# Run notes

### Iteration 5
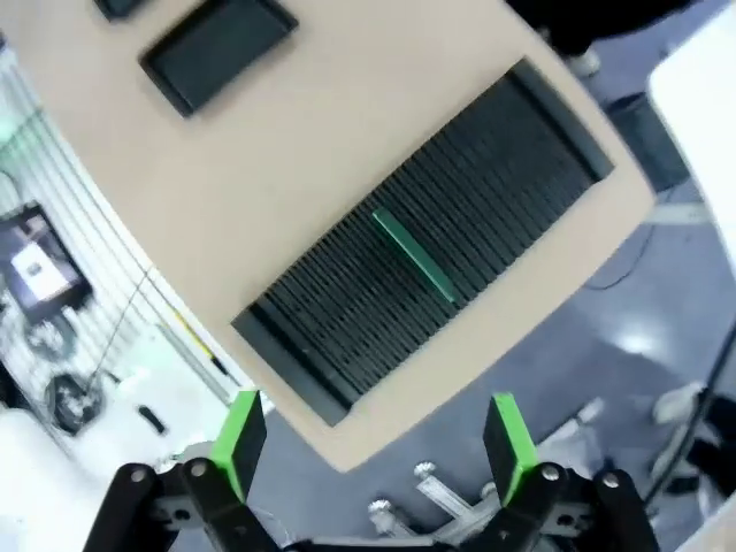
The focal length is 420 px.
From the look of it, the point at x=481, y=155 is 46.4 cm from the camera.
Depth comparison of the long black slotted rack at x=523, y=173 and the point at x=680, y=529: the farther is the point at x=680, y=529.

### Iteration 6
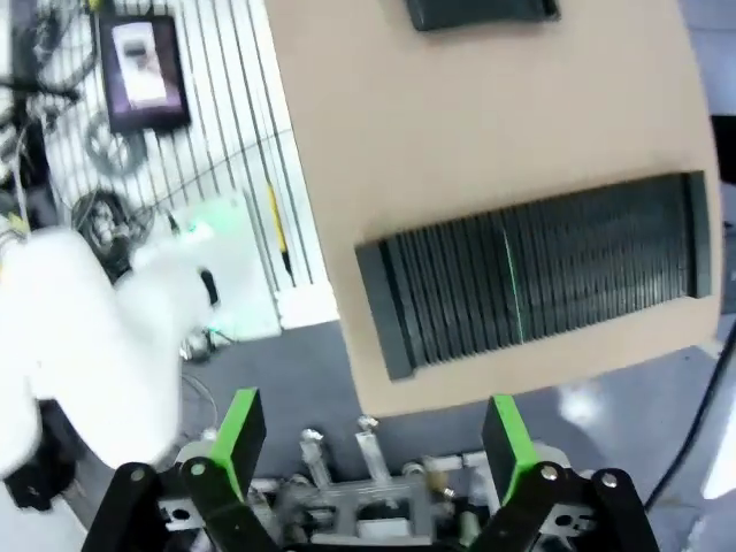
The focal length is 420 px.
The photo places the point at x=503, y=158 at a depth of 46.9 cm.

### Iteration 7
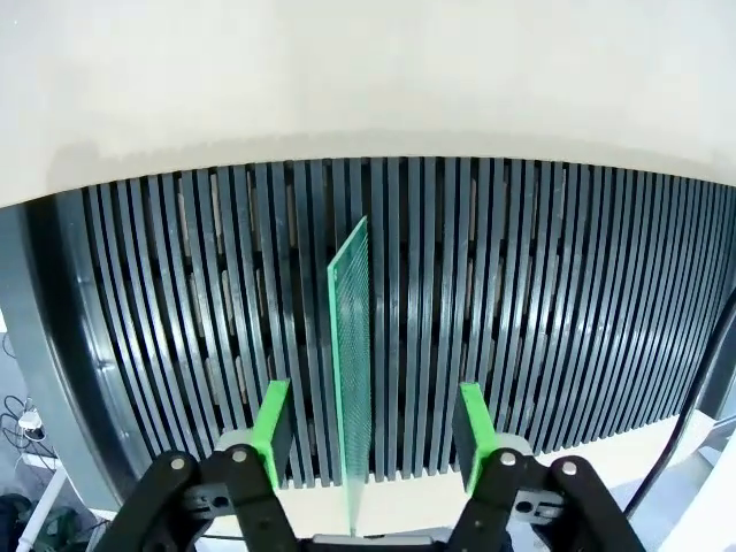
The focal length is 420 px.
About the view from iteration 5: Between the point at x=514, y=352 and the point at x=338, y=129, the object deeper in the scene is the point at x=514, y=352.
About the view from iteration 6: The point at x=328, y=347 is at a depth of 149.7 cm.
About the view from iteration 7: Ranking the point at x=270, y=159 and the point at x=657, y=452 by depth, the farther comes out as the point at x=657, y=452.
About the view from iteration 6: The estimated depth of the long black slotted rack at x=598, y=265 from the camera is 47.5 cm.
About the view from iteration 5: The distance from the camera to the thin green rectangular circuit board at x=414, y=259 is 46.0 cm.
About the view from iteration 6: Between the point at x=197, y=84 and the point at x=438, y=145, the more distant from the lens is the point at x=197, y=84.
